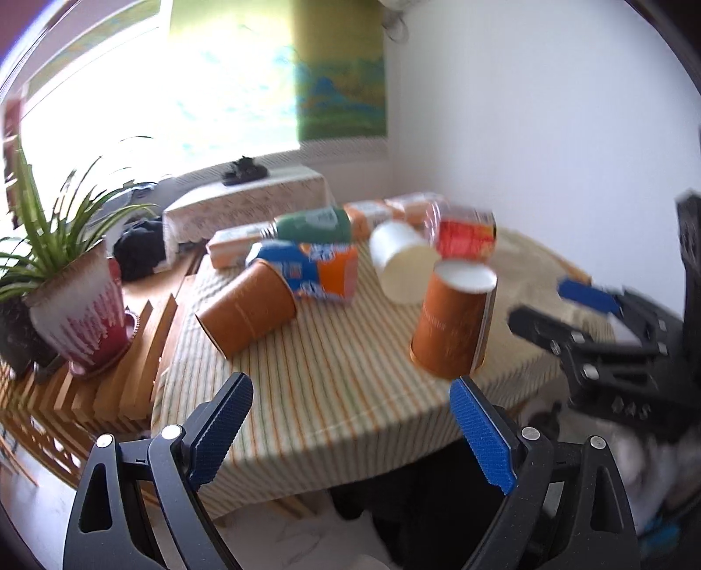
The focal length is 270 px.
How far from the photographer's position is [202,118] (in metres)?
1.220

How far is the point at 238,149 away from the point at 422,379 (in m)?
1.759

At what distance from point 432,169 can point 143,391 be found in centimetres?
168.3

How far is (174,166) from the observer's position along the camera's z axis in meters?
1.324

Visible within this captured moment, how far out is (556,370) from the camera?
26.0 centimetres

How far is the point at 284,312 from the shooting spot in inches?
10.01

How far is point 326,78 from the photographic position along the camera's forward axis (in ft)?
4.298

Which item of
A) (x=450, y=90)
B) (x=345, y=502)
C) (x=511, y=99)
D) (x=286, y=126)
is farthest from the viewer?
(x=286, y=126)

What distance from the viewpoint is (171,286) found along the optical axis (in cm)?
97.1

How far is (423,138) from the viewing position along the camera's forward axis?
1424 mm

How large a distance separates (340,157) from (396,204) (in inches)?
54.62

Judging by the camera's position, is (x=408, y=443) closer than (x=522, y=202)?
Yes

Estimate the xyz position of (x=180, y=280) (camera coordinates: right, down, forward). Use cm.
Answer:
(-75.1, -7.9, 101.6)

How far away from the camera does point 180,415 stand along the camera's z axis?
0.183 m

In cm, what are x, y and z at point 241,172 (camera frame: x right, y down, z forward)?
(-53.1, -60.7, 112.3)

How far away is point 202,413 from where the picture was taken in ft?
0.254

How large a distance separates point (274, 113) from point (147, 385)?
1710 mm

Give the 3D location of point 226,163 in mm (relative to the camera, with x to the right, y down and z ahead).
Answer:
(-788, -851, 1423)

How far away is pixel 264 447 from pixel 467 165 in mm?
1422

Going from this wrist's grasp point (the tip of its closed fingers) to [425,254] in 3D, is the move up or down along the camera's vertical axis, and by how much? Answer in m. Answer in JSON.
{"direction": "up", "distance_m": 0.080}

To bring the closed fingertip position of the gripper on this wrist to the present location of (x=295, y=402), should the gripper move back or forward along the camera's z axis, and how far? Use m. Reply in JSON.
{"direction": "forward", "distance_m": 0.073}

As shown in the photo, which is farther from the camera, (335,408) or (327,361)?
(327,361)

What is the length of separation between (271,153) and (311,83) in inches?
21.50

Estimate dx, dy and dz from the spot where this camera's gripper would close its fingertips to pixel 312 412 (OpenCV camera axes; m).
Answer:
(-0.030, 0.054, 0.065)

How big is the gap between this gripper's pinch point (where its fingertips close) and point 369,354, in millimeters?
119

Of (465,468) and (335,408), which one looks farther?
(465,468)

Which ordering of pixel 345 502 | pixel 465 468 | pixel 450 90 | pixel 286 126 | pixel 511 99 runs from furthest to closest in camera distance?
pixel 286 126 > pixel 450 90 > pixel 511 99 > pixel 345 502 > pixel 465 468
